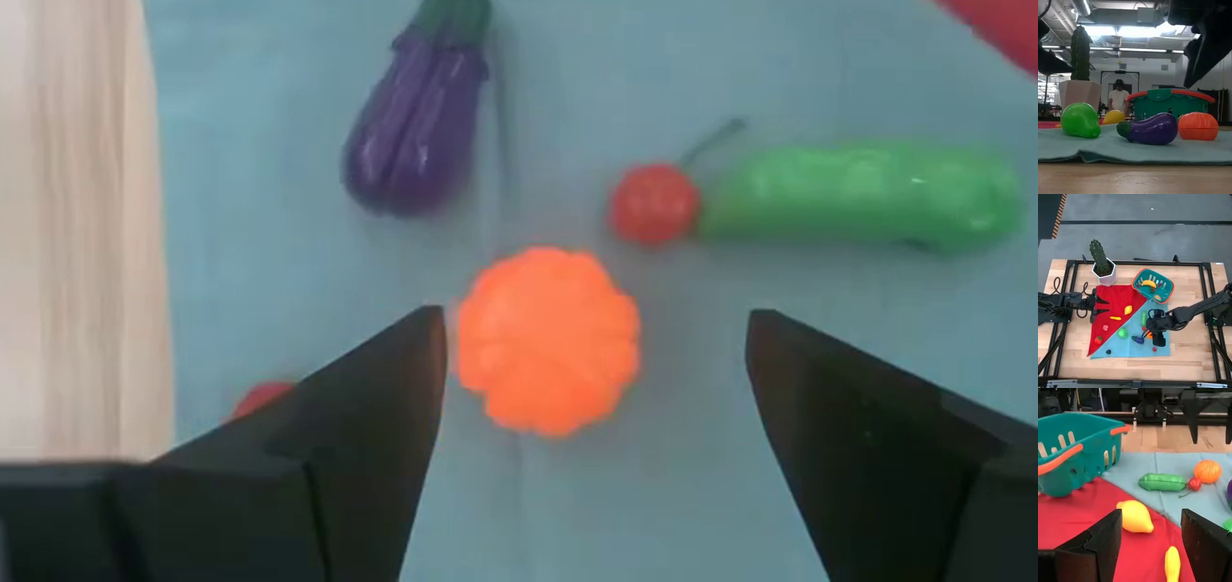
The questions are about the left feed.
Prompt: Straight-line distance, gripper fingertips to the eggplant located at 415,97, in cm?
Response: roughly 9.6 centimeters

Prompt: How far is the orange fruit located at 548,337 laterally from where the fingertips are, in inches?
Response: About 0.4 inches to the left, I think.

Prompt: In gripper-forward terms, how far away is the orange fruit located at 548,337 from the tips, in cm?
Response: The orange fruit located at 548,337 is 4.0 centimeters ahead.

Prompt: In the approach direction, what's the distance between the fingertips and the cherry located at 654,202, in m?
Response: Something like 0.069 meters.

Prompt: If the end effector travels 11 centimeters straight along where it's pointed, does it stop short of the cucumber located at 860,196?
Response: no

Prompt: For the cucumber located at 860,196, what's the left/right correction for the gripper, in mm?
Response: 72 millimeters to the right.

